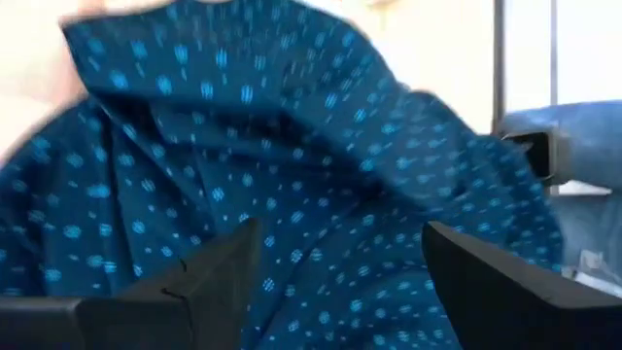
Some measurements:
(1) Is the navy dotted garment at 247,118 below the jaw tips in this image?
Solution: no
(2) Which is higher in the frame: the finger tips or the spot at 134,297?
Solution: the finger tips
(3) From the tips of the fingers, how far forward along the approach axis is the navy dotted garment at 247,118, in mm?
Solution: around 38 mm
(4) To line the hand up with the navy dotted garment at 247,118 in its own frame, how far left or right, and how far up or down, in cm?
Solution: left: 3.8 cm, then up: 3.4 cm
